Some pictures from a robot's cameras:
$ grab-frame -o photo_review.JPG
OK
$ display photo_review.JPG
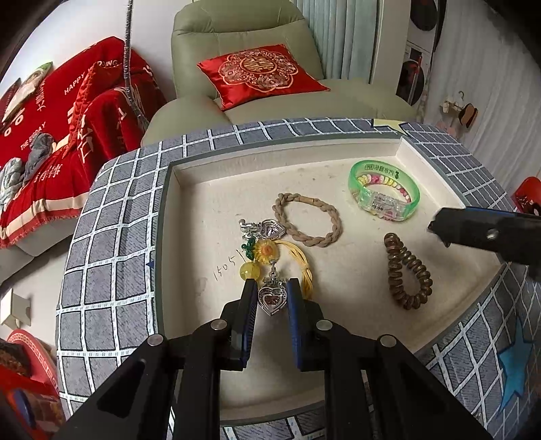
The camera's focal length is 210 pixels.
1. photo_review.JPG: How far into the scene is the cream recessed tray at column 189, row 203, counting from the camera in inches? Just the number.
7.4
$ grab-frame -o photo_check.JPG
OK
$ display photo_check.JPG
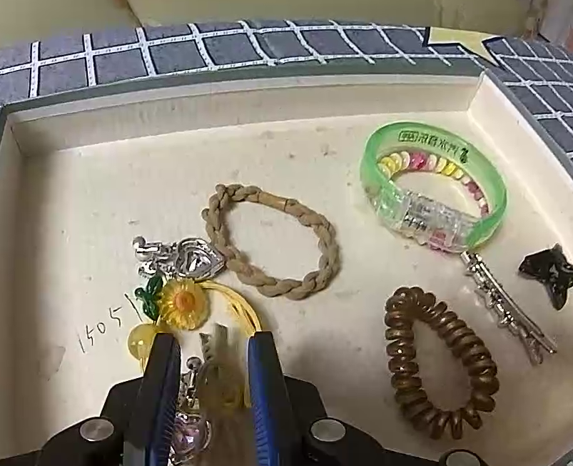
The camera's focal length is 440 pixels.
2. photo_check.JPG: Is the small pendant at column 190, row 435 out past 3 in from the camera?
Yes.
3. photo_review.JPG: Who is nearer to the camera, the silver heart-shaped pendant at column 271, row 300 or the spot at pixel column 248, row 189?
silver heart-shaped pendant at column 271, row 300
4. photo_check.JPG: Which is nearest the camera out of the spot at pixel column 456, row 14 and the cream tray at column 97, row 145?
cream tray at column 97, row 145
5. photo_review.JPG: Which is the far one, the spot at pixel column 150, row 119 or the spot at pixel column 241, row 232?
spot at pixel column 150, row 119
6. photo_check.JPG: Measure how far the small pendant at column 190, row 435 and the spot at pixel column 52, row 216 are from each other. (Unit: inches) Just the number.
4.5
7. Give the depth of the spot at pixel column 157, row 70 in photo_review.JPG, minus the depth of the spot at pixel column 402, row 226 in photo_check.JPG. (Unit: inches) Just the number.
27.6
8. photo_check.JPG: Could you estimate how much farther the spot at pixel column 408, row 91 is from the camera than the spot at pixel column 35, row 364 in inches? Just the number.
4.7
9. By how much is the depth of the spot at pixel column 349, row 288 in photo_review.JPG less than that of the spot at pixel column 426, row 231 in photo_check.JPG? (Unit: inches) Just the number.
2.0
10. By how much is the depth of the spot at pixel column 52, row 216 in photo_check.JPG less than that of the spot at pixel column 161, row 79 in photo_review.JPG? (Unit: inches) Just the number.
30.5
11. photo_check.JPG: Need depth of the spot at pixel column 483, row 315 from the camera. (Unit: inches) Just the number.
7.1
